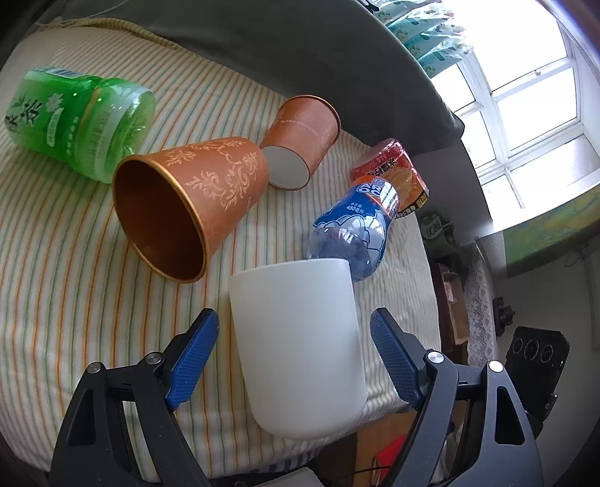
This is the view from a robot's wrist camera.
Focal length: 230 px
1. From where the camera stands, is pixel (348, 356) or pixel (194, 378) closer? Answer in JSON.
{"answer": "pixel (194, 378)"}
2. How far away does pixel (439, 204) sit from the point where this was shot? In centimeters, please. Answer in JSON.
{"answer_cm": 63.4}
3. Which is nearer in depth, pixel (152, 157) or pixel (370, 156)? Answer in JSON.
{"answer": "pixel (152, 157)"}
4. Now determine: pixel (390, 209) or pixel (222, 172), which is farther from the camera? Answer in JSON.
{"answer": "pixel (390, 209)"}
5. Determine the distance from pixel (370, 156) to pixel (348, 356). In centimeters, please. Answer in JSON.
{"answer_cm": 26.2}
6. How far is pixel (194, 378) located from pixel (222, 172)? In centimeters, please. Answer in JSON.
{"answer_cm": 9.4}
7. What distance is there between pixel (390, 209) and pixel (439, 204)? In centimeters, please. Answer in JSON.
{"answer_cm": 56.5}
